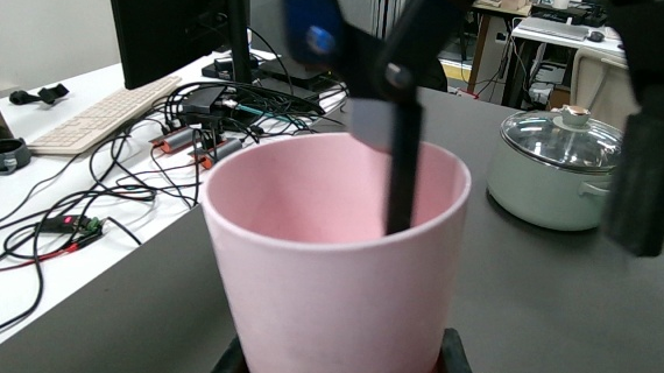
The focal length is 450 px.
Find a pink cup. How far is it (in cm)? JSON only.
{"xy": [338, 311], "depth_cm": 9.4}
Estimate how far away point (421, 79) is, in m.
0.117
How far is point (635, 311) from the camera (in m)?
0.661
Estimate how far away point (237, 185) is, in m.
0.123
